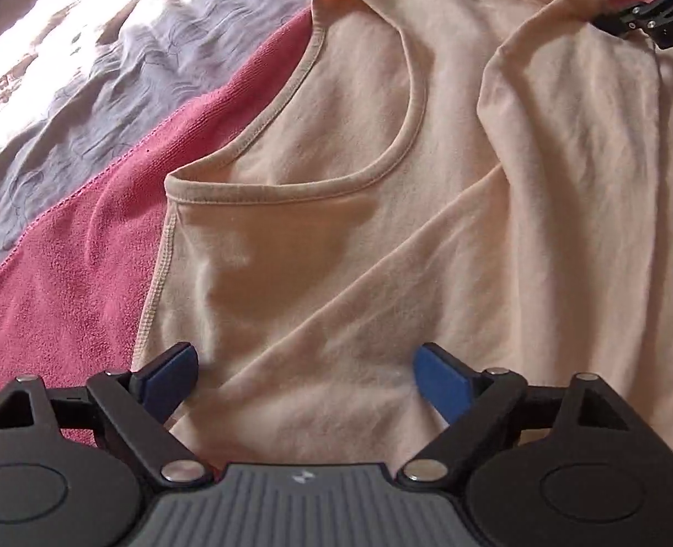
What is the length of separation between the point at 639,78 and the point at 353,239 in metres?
0.227

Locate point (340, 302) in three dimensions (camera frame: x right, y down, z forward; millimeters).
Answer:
(1, 11, 155)

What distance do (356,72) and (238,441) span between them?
191 mm

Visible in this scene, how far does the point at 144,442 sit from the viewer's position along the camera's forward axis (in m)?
0.067

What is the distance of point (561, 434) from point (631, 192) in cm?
16.1

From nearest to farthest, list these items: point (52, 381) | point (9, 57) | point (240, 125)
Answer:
point (52, 381), point (240, 125), point (9, 57)

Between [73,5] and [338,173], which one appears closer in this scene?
[338,173]

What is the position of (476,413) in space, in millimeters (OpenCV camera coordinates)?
(30, 30, 81)

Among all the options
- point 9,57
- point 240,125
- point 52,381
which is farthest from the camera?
point 9,57

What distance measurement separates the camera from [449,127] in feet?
0.595

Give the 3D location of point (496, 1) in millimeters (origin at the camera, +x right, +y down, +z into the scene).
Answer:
(113, -183, 222)

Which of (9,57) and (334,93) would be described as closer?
(334,93)

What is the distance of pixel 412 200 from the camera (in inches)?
6.71

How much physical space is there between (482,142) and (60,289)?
0.216 m

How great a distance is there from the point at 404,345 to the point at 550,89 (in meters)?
0.161

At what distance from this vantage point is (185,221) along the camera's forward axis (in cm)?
16.1

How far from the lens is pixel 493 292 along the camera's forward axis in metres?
0.153

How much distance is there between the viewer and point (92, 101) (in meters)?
0.227

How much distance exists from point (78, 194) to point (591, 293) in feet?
0.869

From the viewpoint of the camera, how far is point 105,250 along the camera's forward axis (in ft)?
0.598

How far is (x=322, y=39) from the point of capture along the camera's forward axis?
0.223 m

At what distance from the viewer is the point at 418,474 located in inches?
2.43

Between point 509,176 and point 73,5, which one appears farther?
point 73,5
